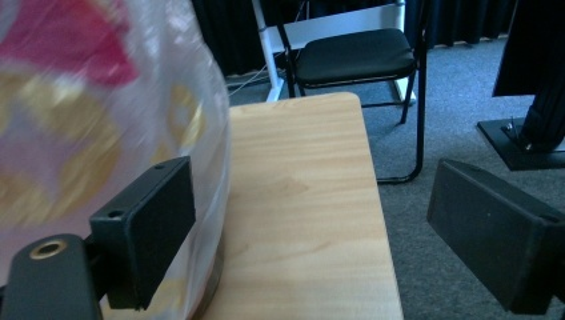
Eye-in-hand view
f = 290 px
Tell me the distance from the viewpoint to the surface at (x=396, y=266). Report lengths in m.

0.818

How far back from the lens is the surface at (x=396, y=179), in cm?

104.9

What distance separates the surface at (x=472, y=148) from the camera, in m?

1.112

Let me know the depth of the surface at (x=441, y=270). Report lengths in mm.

784

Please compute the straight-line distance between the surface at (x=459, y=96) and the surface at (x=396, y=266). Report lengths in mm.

1003

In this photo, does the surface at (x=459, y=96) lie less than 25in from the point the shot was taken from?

no

